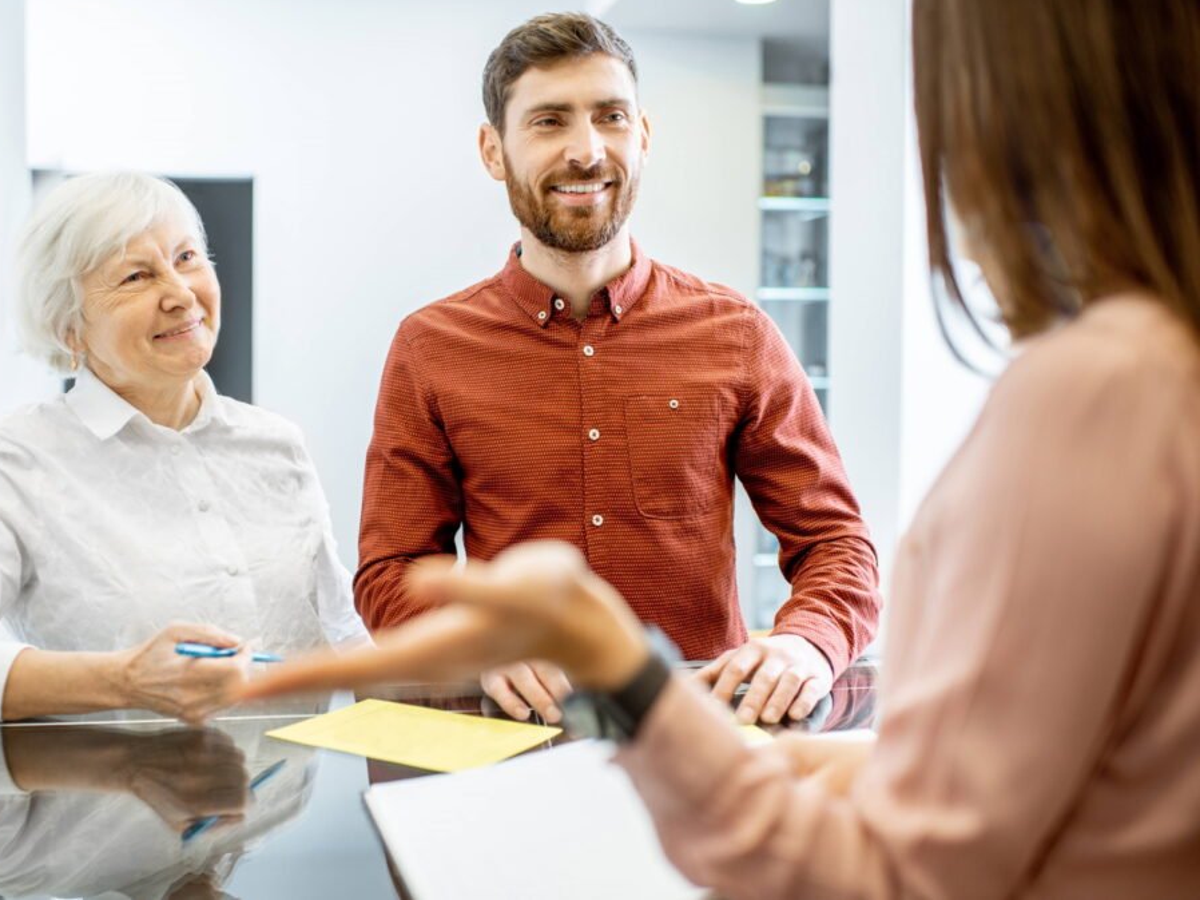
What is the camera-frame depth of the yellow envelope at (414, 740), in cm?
122.2
